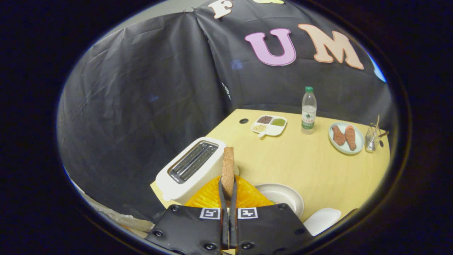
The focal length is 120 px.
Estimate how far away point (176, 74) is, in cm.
61.9
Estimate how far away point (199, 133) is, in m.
0.851
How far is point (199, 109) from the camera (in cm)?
82.4
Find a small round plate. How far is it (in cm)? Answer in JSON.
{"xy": [277, 192], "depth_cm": 26.6}
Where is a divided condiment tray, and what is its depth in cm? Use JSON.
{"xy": [268, 126], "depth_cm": 53.3}
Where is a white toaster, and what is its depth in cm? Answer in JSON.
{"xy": [194, 167], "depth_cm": 23.8}
